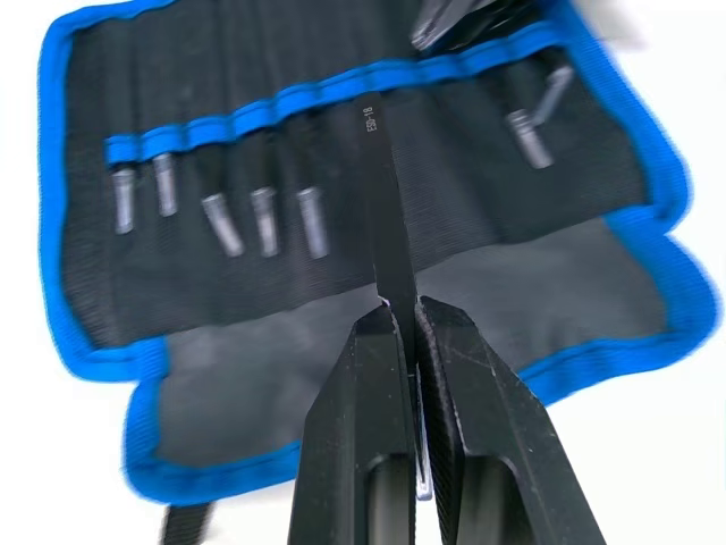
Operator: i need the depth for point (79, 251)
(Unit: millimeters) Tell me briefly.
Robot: 154mm, roughly.
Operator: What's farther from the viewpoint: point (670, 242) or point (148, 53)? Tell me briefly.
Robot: I'd go with point (148, 53).
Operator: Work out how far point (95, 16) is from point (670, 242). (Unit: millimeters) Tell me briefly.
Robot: Roughly 240mm.
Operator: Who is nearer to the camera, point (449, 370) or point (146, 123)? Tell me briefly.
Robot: Should be point (449, 370).
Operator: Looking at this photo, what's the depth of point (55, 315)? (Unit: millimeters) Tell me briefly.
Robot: About 146mm.
